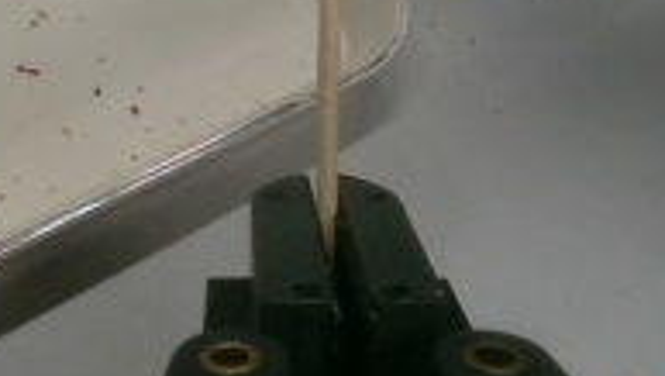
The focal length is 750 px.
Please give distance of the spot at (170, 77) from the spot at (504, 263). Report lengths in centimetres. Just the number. 8.1
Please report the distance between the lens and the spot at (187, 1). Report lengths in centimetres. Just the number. 17.5
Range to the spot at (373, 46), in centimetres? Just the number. 17.1
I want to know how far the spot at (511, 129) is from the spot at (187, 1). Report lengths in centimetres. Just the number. 8.3
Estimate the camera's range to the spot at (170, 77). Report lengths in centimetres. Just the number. 16.0
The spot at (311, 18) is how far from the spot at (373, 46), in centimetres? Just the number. 2.1
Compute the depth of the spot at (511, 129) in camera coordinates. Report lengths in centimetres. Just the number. 18.4
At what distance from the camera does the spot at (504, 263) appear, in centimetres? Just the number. 16.1
